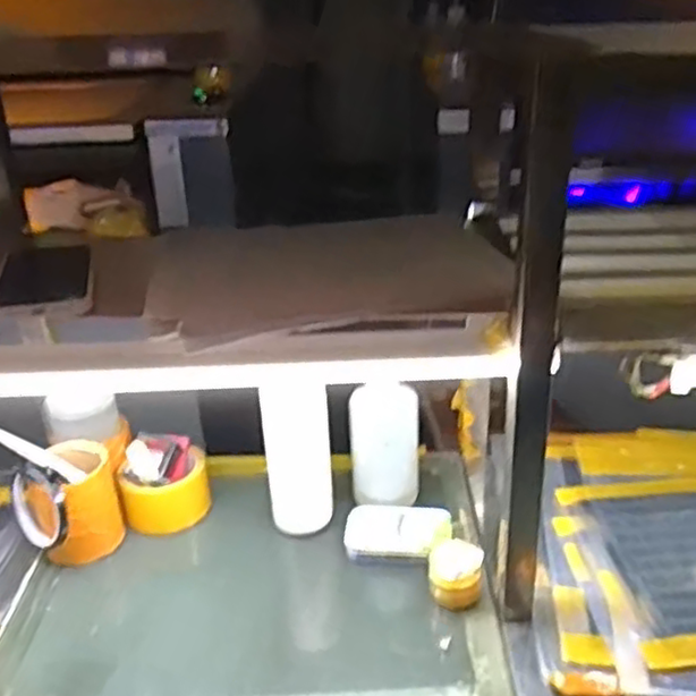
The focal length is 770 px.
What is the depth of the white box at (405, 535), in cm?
84.7
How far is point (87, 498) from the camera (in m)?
0.80
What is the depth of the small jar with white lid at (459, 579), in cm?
77.5
